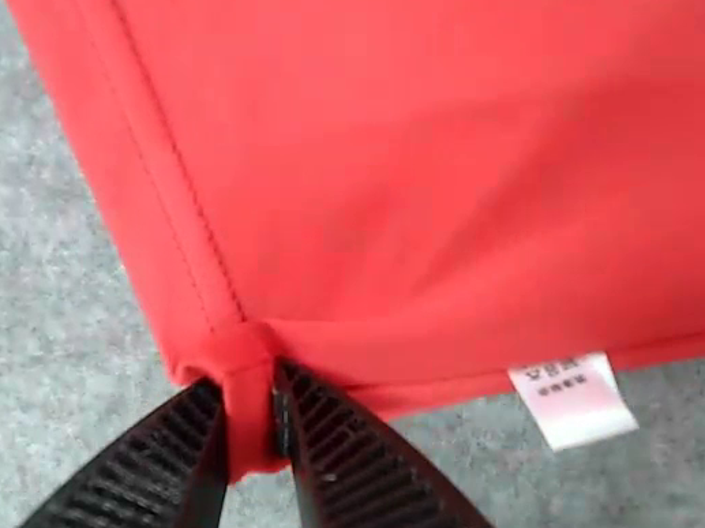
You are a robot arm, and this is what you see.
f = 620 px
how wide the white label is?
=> 0.017 m
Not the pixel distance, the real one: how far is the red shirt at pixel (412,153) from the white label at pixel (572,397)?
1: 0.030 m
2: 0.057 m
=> 2
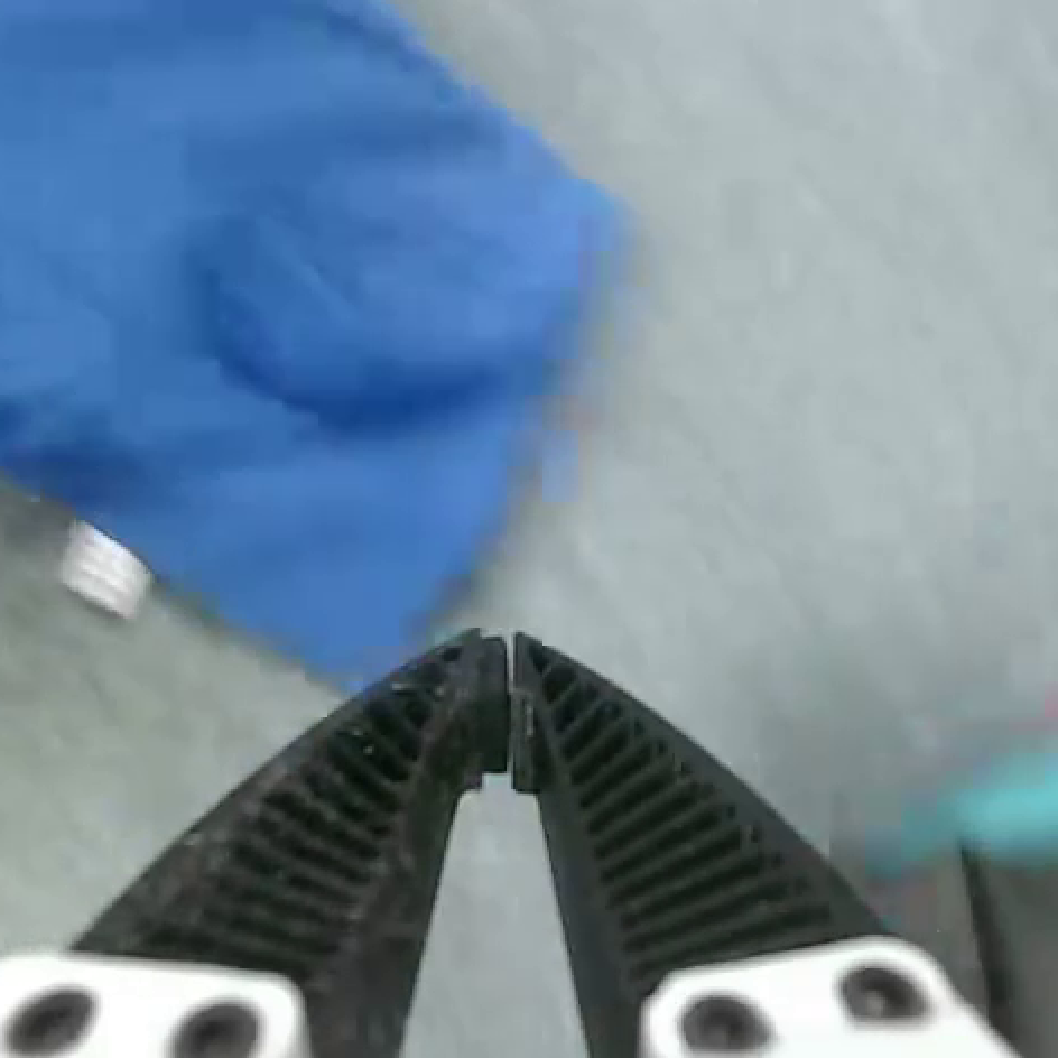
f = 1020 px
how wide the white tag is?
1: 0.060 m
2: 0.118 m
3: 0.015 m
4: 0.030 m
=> 3
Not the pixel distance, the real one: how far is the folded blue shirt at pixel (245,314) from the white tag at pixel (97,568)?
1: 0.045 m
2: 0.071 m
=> 2
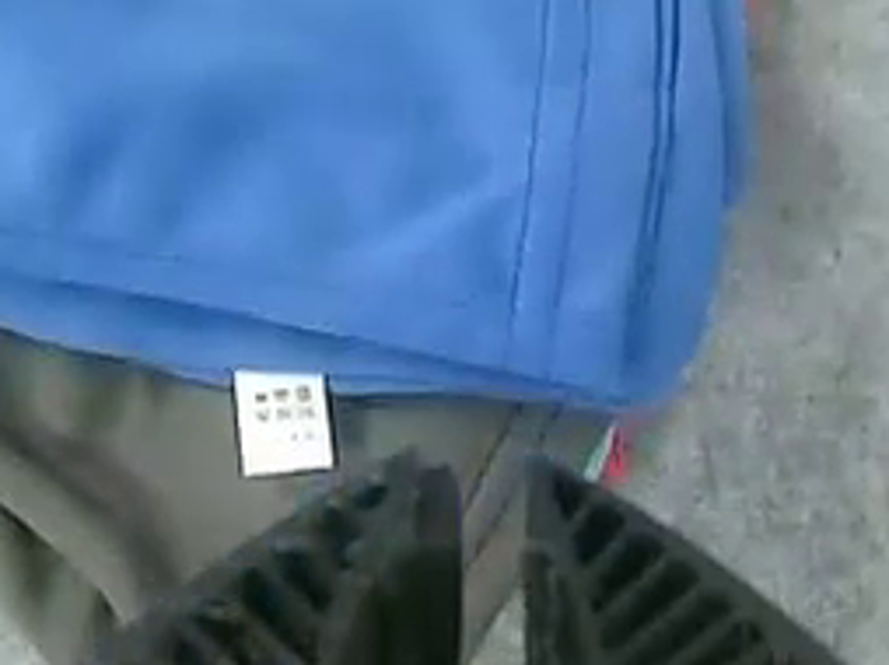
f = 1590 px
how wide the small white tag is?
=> 0.015 m
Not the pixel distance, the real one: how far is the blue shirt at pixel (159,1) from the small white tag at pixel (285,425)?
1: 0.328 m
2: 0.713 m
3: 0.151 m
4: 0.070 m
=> 4
